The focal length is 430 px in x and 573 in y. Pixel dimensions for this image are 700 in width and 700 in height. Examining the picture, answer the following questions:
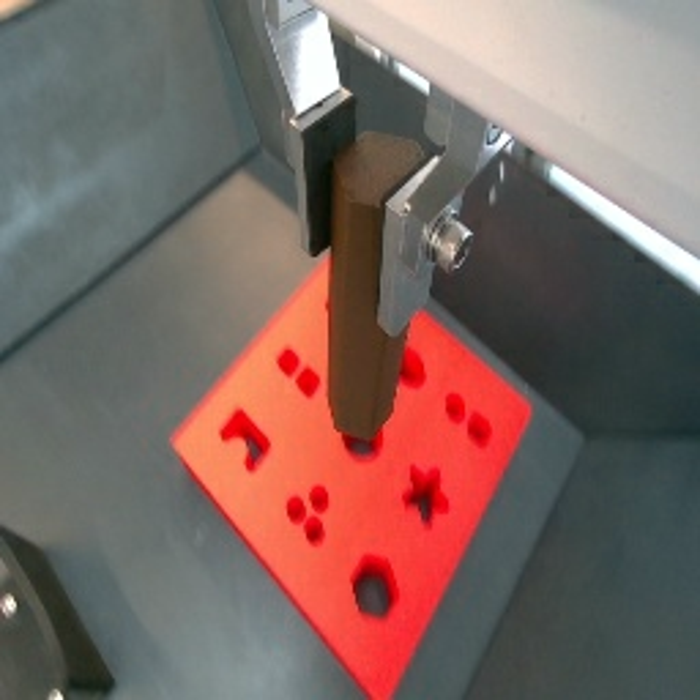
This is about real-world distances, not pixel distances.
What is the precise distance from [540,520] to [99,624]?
394mm

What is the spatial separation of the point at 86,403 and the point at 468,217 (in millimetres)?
413

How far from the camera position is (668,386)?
35.5 cm

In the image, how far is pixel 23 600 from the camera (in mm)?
350

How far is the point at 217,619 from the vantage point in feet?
1.17

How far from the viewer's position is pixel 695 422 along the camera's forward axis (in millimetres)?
352

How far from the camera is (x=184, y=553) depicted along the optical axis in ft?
1.24

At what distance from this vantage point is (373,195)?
0.13m

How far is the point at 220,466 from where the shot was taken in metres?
0.36

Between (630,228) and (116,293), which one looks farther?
(116,293)

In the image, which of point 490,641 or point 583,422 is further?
point 583,422

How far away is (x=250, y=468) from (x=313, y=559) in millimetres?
84

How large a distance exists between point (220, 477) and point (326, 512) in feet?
0.30

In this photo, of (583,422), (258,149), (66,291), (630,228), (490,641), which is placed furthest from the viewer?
(258,149)

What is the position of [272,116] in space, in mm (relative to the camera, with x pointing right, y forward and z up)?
(-91, 550, 227)

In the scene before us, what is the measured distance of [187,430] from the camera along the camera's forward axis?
1.213 feet

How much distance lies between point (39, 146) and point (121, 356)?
0.639 ft

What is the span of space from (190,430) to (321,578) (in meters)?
0.15

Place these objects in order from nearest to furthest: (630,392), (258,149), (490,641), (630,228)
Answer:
(630,228)
(490,641)
(630,392)
(258,149)

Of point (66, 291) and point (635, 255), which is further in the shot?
point (66, 291)

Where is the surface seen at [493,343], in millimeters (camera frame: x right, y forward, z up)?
(166, 466, 5)

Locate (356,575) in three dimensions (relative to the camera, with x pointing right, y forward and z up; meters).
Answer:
(0.012, 0.348, -0.139)

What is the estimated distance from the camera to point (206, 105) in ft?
1.81
